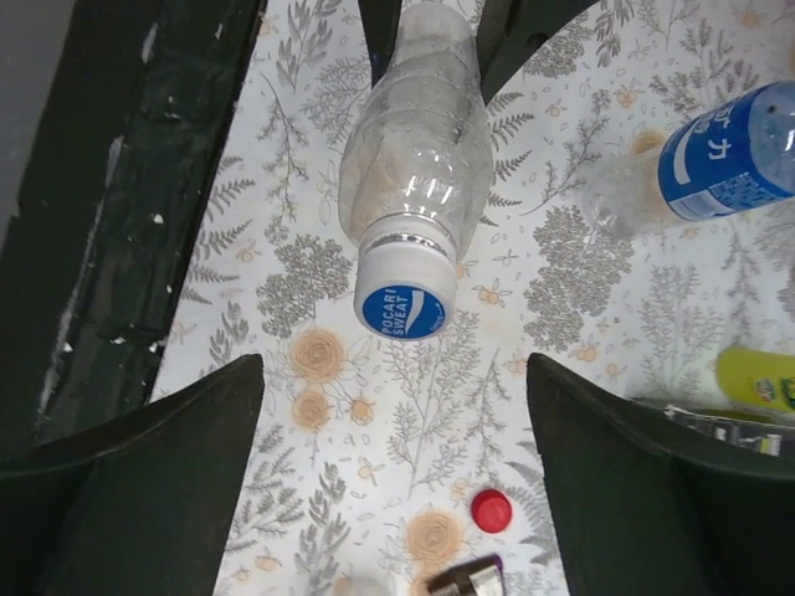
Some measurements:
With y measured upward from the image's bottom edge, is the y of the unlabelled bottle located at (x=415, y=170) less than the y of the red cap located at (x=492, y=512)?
No
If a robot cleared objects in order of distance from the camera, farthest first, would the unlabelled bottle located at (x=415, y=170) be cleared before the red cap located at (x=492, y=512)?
No
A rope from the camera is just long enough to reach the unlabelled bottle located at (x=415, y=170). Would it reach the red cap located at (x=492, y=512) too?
No
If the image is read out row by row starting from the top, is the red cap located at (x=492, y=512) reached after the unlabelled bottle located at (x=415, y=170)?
Yes
